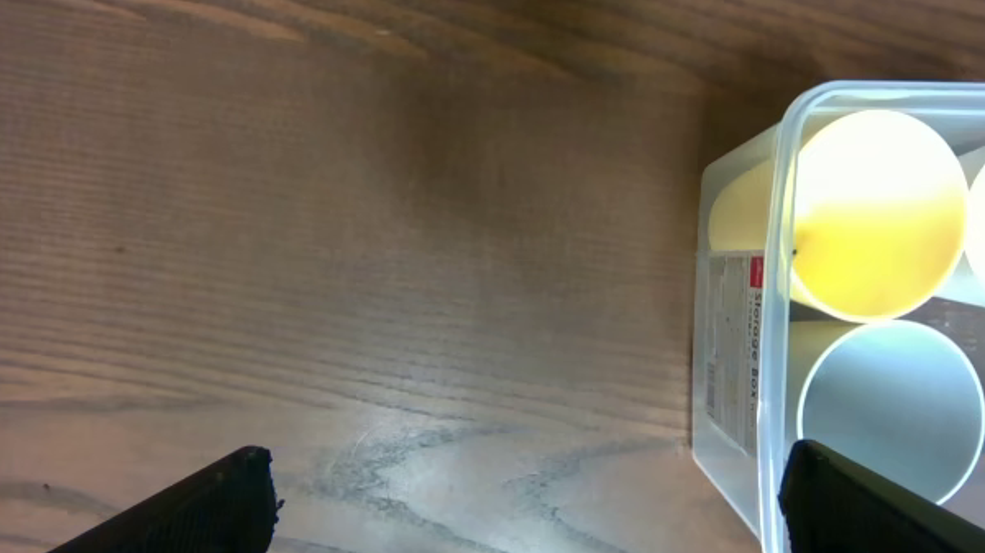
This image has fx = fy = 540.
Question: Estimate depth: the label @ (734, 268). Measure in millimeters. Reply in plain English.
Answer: The depth is 228 millimeters.

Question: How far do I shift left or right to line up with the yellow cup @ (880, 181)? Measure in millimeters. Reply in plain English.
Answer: Roughly 151 millimeters right for the yellow cup @ (880, 181).

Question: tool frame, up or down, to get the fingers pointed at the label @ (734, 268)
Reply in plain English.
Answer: To aim directly at the label @ (734, 268), the end effector must shift, in its own frame, down.

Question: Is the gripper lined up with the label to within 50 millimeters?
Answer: no

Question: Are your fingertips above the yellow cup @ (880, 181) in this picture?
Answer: No.

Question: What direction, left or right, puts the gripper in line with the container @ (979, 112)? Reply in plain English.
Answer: Right, judging by the image.

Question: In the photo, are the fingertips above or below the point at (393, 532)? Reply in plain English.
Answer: The fingertips appear above the point at (393, 532) in the photo.

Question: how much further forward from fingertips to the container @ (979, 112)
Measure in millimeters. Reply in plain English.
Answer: About 135 millimeters.

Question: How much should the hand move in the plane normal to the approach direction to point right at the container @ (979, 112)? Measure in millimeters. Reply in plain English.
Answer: To line the gripper up with the container @ (979, 112) in its own frame, it should move 172 millimeters right and 43 millimeters up.

